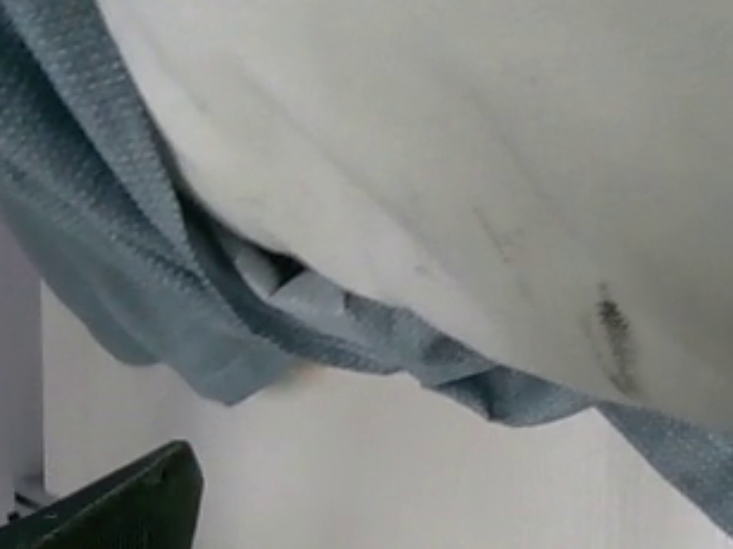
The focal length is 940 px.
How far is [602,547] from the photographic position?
284mm

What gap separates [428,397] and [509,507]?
5.6 centimetres

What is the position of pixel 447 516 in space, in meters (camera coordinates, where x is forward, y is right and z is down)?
(0.347, 0.031, 0.091)

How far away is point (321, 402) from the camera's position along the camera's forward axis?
0.421m

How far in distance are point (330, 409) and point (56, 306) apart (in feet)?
1.239

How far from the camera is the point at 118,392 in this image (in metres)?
0.624

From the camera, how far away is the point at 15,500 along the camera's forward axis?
0.827 m

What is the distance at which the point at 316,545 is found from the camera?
42.5cm

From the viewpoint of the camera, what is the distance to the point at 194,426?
0.529 meters

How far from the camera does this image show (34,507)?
77.9 centimetres

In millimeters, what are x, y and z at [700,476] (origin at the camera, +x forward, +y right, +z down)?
(234, 88, 53)

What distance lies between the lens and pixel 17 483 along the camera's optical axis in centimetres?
82.8

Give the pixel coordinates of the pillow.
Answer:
(700, 39)
